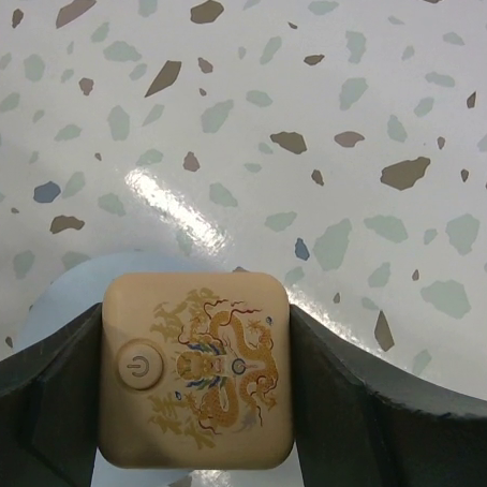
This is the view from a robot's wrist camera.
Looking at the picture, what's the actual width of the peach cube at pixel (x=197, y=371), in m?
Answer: 0.055 metres
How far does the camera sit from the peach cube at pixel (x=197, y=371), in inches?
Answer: 4.7 inches
